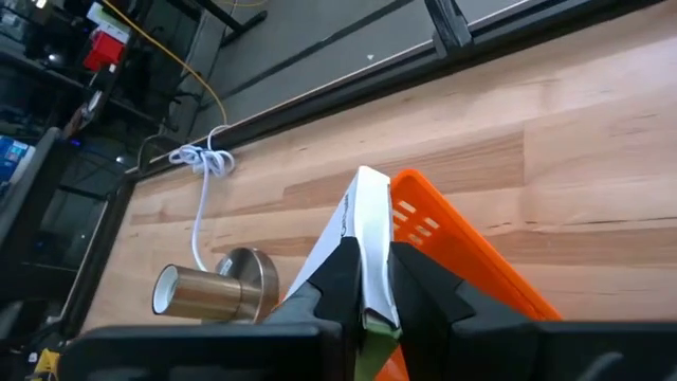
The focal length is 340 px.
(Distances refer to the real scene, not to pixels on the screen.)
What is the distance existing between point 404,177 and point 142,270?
0.510 meters

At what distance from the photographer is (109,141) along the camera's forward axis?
3.065 m

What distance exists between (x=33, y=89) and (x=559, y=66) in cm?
410.8

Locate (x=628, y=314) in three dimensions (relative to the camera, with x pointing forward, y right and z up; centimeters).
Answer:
(15.0, 12.5, -5.4)

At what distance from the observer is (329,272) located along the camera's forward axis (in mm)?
79

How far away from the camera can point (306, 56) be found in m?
2.239

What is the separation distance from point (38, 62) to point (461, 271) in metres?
4.083

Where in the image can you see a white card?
(354, 227)

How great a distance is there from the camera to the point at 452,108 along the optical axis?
252 millimetres

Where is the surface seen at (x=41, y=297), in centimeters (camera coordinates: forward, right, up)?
(85.0, -76.0, -26.3)

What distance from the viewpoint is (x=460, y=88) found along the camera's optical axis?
9.96 inches

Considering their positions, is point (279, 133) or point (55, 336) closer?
point (279, 133)

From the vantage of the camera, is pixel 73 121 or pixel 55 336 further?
pixel 73 121

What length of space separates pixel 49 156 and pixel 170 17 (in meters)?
3.126

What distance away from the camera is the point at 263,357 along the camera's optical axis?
3.6 centimetres

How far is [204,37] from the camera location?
3.390m

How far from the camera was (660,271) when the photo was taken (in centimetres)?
14.9

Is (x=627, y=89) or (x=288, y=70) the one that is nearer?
(x=627, y=89)
